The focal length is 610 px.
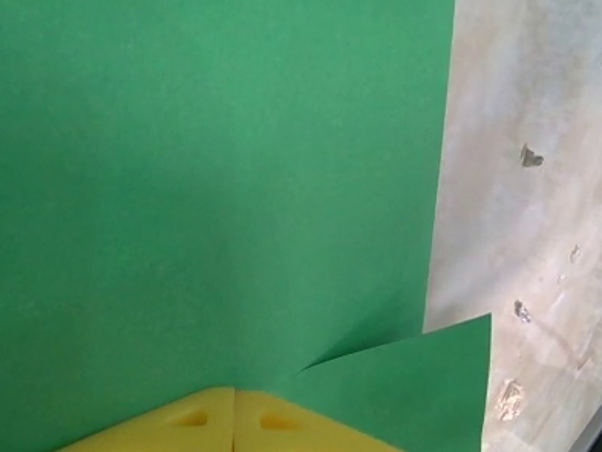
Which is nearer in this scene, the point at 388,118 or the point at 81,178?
the point at 81,178

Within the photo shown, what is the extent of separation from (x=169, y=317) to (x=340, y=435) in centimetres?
2.6

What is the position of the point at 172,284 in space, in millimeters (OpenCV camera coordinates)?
(-16, 7, 75)

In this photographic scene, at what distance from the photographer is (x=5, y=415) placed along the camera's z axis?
0.063 meters

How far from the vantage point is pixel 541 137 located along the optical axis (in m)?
0.165

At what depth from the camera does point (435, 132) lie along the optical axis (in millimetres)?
115

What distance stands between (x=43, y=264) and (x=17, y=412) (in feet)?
0.058

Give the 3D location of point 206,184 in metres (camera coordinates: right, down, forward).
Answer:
(-0.012, -0.005, 0.074)

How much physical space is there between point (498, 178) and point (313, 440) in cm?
9.5

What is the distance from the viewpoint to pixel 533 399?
0.247 meters

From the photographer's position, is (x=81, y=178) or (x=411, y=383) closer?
(x=81, y=178)

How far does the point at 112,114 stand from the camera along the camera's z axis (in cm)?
6.1

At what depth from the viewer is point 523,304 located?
7.73 inches

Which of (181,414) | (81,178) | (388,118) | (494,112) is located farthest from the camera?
(494,112)

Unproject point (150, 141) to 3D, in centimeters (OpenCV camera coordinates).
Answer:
(-1.7, -0.9, 6.6)

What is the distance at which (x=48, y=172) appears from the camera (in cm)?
5.7

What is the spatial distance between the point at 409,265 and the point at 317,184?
40 millimetres

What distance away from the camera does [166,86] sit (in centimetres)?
6.5

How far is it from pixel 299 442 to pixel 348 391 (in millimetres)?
36

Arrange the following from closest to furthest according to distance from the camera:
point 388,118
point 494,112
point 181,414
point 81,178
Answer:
point 81,178, point 181,414, point 388,118, point 494,112

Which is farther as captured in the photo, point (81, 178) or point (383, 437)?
point (383, 437)

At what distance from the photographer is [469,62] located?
121 millimetres
